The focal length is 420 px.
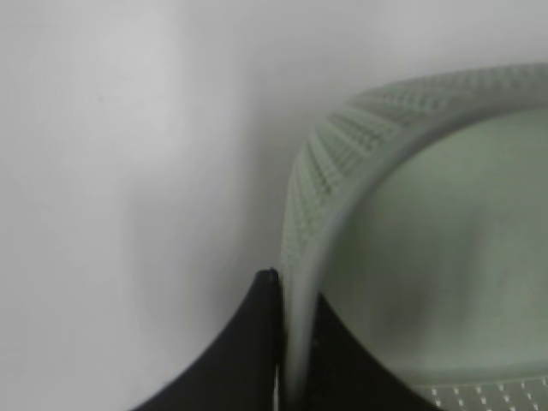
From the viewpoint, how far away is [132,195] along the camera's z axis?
0.616 ft

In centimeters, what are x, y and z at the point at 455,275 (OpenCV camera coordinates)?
(7.3, 3.3, 17.2)

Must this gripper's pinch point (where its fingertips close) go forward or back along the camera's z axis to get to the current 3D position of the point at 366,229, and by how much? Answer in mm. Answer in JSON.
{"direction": "forward", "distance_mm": 43}

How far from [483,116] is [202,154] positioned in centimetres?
11.2

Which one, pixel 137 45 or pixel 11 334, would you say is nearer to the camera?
pixel 137 45

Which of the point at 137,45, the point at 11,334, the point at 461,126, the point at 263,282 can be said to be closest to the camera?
the point at 263,282

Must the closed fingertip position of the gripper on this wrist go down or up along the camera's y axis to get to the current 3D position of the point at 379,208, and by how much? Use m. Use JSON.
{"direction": "up", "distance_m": 0.027}

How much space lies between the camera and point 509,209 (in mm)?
166

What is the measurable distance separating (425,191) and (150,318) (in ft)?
0.458

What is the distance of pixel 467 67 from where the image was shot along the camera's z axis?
0.589 feet

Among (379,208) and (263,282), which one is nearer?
(263,282)

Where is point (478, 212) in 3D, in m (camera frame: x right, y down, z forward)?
(0.079, 0.008, 0.165)

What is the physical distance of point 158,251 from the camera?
195 millimetres

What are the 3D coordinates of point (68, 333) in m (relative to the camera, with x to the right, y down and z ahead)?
(-0.100, 0.067, 0.204)

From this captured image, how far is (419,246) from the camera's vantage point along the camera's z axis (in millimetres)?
167

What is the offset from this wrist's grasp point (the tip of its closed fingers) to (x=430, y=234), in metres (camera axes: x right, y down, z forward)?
(0.058, -0.016, 0.046)

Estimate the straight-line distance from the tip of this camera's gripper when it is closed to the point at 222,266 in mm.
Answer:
84

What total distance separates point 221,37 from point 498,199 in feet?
0.418

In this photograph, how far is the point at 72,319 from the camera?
0.202 meters

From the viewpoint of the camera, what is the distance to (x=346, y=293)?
168 millimetres

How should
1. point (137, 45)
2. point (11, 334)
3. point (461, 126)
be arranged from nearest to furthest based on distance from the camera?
1. point (461, 126)
2. point (137, 45)
3. point (11, 334)

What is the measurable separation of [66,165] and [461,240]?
0.167 m

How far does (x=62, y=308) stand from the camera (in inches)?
7.88

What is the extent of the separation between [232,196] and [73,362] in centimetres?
11.5

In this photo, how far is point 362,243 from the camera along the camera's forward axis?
0.539 feet

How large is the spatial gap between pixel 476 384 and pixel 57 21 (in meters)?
0.231
